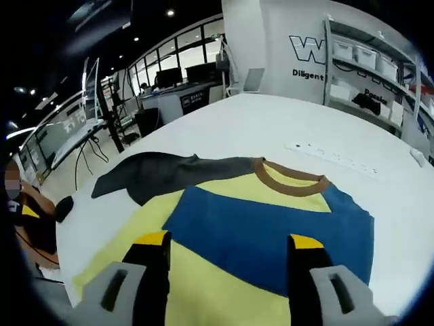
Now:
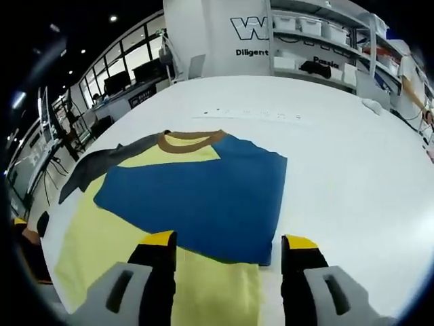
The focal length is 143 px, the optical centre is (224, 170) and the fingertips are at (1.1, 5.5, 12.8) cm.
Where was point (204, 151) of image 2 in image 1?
[313, 199]
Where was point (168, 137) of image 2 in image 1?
[267, 167]
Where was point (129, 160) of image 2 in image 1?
[215, 184]
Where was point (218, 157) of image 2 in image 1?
[328, 210]
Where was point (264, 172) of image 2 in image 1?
[363, 232]
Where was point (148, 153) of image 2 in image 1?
[242, 182]
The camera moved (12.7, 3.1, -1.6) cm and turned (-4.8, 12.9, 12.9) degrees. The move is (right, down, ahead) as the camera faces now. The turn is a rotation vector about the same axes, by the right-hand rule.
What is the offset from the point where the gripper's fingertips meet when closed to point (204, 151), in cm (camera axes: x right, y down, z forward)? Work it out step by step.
Match in image 1: (313, 199)
Lens distortion: too large to triangulate
Depth ≈ 22.4 cm
Right of the camera = (x - centre x) · depth / focal length = (204 - 224) · 22.4 / 143 = -3.1 cm
Down from the camera = (y - centre y) · depth / focal length = (151 - 170) · 22.4 / 143 = -3.0 cm
From the fingertips = (right, down, depth) - fingertips = (-3.1, -3.0, 22.4) - (1.1, 5.5, 12.8) = (-4.2, -8.5, 9.6) cm
Would closing now pinch that exact spot? no
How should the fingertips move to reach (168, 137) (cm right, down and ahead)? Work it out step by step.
Match in image 1: (267, 167)
Lens distortion: too large to triangulate
Depth ≈ 27.1 cm
Right of the camera ≈ -11.5 cm
Down from the camera ≈ -6.7 cm
From the fingertips = (right, down, depth) - fingertips = (-11.5, -6.7, 27.1) - (1.1, 5.5, 12.8) = (-12.6, -12.2, 14.3) cm
Would closing now pinch that exact spot? no
